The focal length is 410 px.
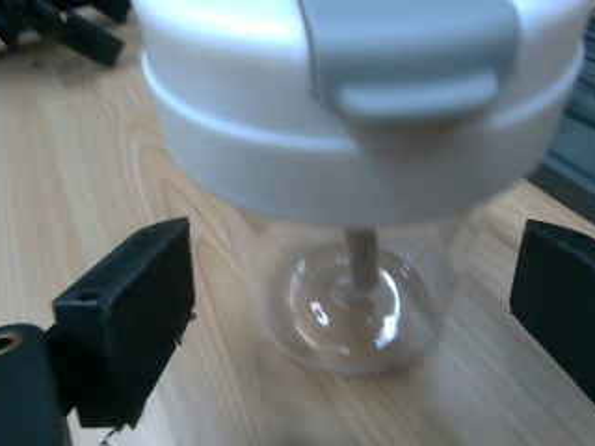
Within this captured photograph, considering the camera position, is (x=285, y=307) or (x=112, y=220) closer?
(x=285, y=307)

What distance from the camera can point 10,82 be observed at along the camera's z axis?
0.310 metres

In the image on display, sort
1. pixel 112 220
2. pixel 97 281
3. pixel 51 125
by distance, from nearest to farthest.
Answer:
pixel 97 281, pixel 112 220, pixel 51 125

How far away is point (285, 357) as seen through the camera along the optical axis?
14.2 cm

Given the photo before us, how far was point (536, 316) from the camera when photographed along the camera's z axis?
0.085m

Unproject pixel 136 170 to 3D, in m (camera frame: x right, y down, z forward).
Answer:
(-0.087, -0.029, 0.223)

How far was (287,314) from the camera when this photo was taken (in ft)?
0.491

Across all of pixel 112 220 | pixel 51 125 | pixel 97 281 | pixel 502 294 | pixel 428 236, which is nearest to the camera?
pixel 97 281

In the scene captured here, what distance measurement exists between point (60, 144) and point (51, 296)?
117 mm

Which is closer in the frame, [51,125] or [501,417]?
[501,417]

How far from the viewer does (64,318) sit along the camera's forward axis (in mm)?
63

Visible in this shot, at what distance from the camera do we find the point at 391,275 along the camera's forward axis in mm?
160

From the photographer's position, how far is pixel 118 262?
2.87 inches

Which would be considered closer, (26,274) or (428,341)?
(428,341)

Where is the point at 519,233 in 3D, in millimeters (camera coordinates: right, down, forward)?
(96, 4, 170)

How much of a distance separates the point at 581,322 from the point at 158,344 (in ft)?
0.261

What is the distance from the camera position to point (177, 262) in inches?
3.33

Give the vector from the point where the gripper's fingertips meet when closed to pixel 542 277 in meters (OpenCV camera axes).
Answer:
(0.038, 0.005, -0.029)

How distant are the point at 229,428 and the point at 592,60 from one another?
24.5cm

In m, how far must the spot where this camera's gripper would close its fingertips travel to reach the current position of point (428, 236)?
0.075

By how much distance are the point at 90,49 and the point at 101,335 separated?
0.298 metres

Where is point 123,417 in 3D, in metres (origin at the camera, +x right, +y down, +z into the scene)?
(-0.028, 0.032, 0.067)

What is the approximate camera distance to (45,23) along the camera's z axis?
10.85 inches

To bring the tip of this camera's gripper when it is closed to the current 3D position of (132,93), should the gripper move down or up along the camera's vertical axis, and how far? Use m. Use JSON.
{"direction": "up", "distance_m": 0.096}

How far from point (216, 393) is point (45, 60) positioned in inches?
12.82

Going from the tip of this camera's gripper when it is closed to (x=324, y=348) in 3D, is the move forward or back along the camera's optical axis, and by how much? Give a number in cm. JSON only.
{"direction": "forward", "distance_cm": 2.8}

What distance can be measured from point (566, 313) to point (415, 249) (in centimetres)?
9.2
